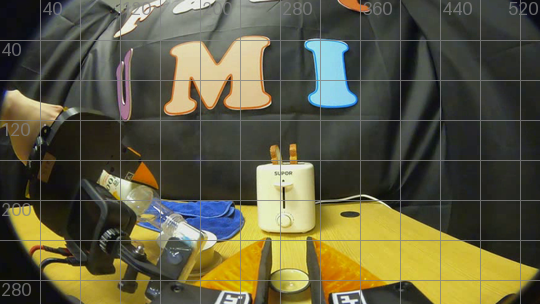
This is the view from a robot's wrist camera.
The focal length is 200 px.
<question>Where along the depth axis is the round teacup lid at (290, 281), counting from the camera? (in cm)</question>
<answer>9.9 cm</answer>
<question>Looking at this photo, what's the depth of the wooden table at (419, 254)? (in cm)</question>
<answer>21.2 cm</answer>
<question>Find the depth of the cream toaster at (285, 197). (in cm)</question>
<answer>40.2 cm</answer>
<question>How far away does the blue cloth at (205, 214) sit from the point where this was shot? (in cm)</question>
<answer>48.1 cm</answer>
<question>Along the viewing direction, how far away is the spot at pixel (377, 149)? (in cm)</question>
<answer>59.0 cm</answer>
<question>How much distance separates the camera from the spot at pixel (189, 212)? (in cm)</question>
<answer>47.5 cm</answer>
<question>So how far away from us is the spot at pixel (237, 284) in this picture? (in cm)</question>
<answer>7.3 cm</answer>
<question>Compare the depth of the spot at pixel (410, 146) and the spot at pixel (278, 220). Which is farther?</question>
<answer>The spot at pixel (410, 146)</answer>
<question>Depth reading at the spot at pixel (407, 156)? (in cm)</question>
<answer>56.4 cm</answer>
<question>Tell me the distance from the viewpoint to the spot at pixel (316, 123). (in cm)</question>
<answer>62.1 cm</answer>
